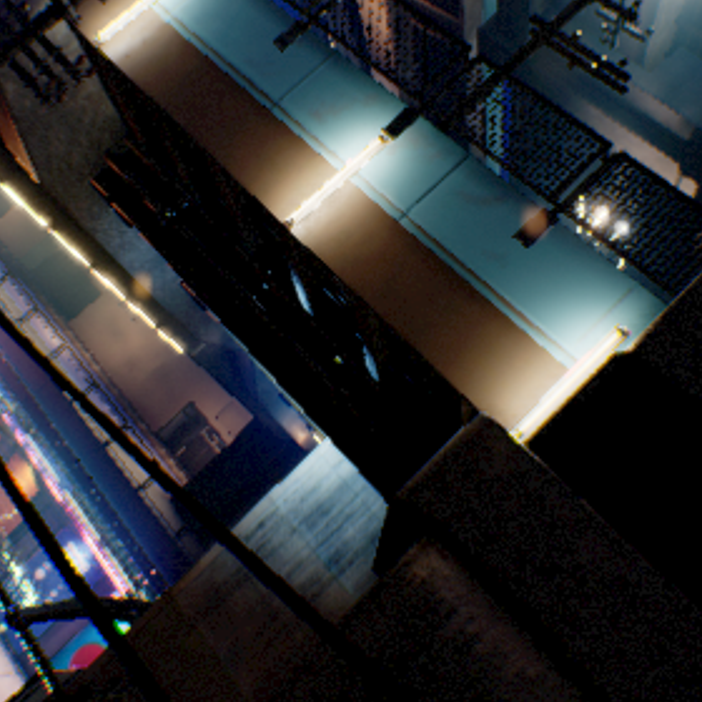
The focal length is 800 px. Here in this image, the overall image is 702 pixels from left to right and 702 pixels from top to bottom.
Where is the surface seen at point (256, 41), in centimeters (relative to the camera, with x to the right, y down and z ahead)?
(-152, -495, 1222)

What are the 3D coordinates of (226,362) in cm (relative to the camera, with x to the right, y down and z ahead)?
(-471, 30, 3000)

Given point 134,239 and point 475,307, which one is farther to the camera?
point 134,239

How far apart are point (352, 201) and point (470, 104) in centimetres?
218

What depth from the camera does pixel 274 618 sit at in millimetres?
18227

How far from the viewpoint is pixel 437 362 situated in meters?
10.2

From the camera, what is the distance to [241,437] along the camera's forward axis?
138ft

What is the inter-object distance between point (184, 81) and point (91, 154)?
4.21 metres

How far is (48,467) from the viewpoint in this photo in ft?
84.0

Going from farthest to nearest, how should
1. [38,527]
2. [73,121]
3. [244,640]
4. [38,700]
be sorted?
1. [38,700]
2. [244,640]
3. [73,121]
4. [38,527]

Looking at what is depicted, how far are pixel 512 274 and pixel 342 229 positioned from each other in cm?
238

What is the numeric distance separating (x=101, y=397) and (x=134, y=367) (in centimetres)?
798

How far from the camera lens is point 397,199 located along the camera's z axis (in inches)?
432

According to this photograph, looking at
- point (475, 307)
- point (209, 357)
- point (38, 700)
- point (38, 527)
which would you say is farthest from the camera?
point (209, 357)

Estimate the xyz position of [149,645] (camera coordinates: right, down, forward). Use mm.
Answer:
(-4532, 6415, 18448)

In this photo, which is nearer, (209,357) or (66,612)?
(66,612)

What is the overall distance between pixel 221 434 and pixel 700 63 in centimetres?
3748

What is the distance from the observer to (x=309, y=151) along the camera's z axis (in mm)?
11471

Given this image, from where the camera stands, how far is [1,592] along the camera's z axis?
17.6 meters

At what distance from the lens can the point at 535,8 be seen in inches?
1089

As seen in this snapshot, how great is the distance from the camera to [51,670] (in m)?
17.0

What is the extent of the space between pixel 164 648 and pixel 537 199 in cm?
3417

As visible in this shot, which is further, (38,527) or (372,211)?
(372,211)
